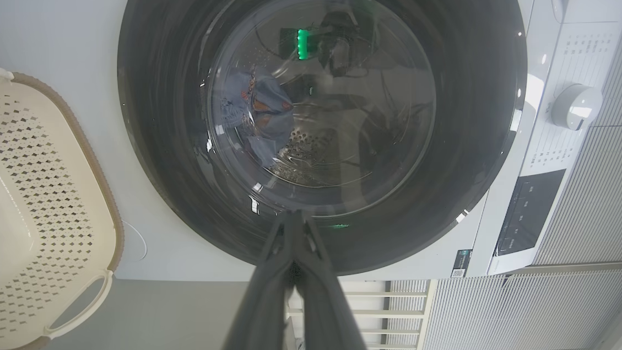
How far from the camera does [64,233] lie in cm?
41.6

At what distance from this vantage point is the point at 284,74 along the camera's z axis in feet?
1.251

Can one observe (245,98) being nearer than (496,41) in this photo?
No

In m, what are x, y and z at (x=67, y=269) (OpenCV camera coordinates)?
(-0.378, 0.146, 0.388)

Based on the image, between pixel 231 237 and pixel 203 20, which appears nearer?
pixel 203 20

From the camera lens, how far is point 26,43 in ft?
1.130

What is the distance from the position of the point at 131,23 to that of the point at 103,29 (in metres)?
0.070

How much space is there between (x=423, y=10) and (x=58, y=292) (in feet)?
1.985

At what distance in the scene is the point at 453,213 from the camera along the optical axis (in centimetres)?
39.1

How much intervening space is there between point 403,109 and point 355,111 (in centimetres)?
6.6

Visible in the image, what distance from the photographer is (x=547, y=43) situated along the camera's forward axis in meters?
0.341

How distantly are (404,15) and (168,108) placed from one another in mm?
315

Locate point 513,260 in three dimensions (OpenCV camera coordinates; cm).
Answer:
(37.3, 15.7, 49.2)

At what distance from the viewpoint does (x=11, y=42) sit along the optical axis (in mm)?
344

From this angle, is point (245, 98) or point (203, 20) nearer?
point (203, 20)

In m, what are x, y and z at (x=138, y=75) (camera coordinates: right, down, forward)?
(-0.213, -0.124, 0.327)

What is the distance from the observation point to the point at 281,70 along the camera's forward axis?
379 mm

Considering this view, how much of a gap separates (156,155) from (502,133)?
461mm

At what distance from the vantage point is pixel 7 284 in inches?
13.93

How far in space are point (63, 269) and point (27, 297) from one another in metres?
0.056

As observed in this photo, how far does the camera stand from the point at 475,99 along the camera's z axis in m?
0.339
